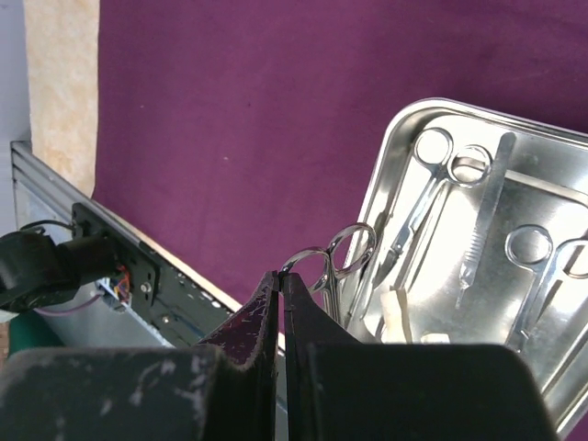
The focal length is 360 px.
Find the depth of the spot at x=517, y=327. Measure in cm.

Approximately 24.3 centimeters

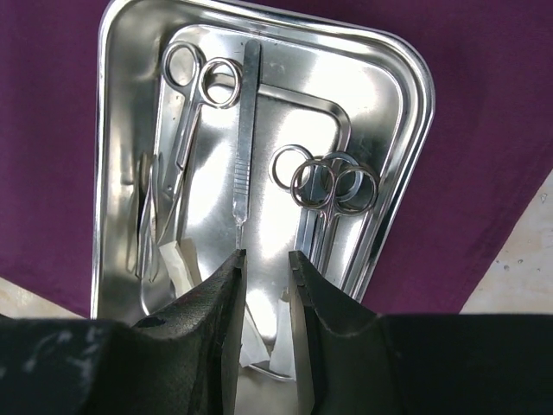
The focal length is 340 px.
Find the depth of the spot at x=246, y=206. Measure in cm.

Approximately 21.6 centimeters

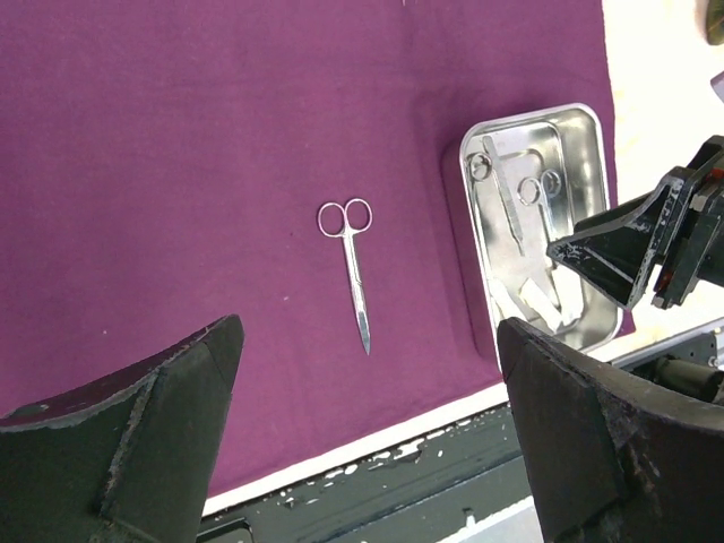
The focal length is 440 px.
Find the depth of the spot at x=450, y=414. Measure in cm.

Approximately 44.6 centimeters

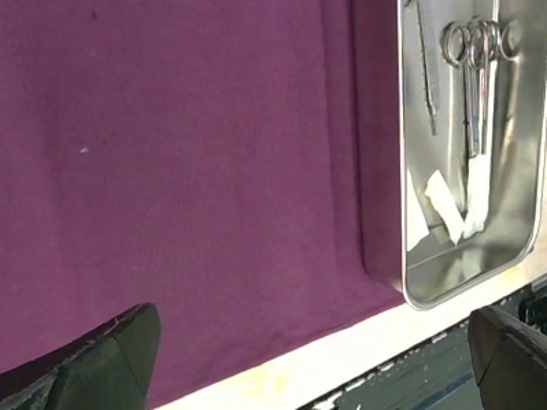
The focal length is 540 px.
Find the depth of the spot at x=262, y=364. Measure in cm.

Approximately 33.4 centimeters

